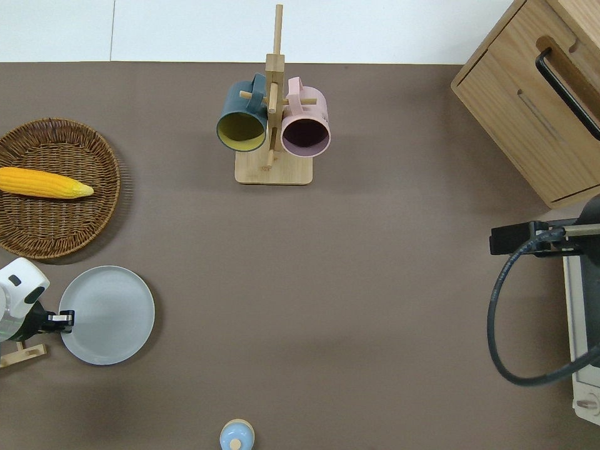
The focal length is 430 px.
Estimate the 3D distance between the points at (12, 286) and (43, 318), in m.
0.09
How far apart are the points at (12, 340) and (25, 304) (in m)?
0.08
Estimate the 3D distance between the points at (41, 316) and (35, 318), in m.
0.01
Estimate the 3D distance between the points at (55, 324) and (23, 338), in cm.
8.4
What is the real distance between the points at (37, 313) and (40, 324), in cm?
1.9
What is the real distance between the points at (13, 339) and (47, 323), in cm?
5.5
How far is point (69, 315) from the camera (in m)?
0.74
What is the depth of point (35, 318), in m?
0.69
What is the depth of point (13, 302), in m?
0.63
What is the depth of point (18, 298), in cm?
63.3
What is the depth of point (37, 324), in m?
0.69
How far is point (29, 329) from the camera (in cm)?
68.3
